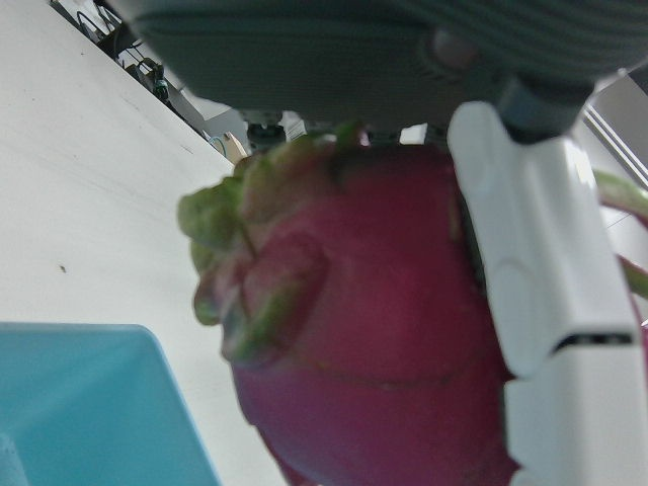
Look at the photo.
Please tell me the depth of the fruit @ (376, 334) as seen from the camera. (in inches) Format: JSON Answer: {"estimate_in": 3.7}
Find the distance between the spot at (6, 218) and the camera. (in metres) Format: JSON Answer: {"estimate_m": 0.373}
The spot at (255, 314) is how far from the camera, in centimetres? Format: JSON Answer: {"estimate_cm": 10.2}
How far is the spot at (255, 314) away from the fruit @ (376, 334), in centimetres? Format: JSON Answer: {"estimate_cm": 2.7}
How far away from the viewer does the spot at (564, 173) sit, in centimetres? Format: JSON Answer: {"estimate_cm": 7.3}
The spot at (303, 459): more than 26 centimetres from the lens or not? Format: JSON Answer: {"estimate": false}
